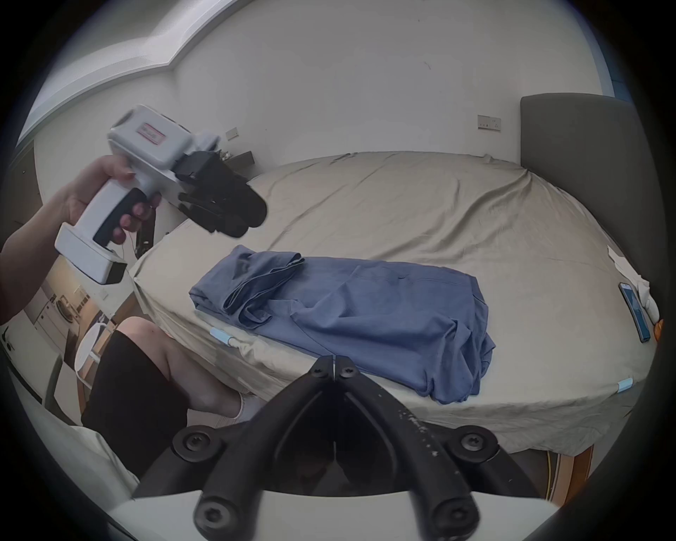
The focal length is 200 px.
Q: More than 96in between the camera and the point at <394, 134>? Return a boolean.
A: false
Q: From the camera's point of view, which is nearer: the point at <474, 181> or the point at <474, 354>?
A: point at <474, 354>
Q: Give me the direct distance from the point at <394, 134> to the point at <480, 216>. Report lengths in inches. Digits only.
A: 43.8
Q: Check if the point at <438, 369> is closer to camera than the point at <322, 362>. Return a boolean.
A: false
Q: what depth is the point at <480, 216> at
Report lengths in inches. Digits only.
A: 15.5
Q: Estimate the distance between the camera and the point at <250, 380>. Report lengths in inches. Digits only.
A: 14.2
